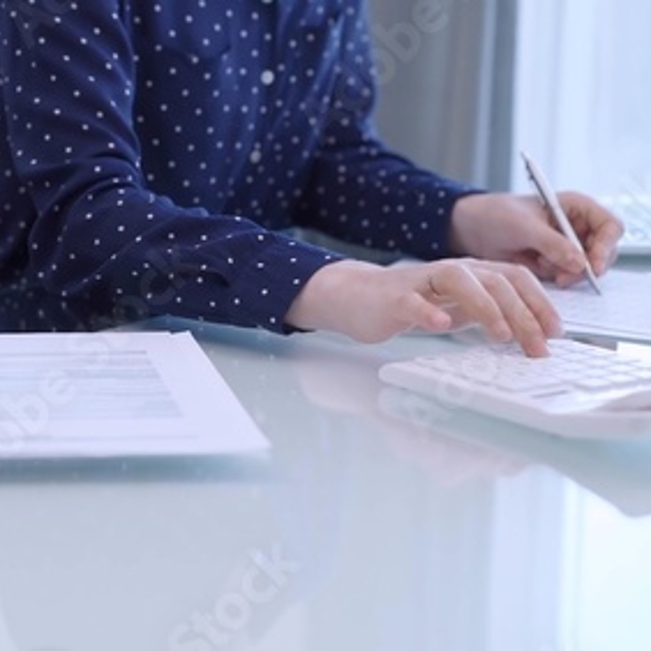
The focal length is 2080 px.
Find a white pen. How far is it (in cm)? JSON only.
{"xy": [559, 215], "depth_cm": 146.6}
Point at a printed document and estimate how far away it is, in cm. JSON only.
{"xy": [33, 398], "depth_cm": 112.4}
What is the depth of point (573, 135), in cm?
201.5
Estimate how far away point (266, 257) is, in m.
1.297
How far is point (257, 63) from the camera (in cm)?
159.1
